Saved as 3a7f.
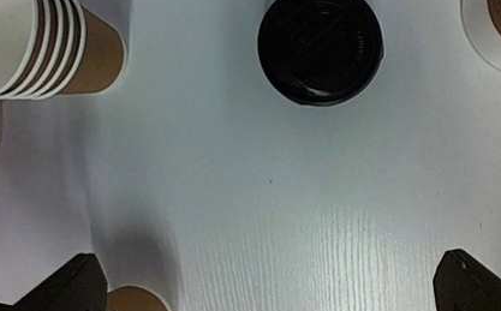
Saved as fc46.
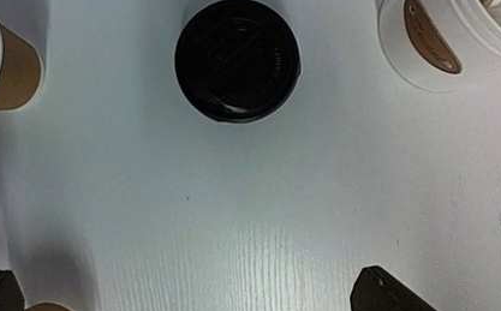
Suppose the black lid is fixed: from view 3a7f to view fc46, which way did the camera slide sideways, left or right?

Right.

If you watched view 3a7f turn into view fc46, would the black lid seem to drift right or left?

Left.

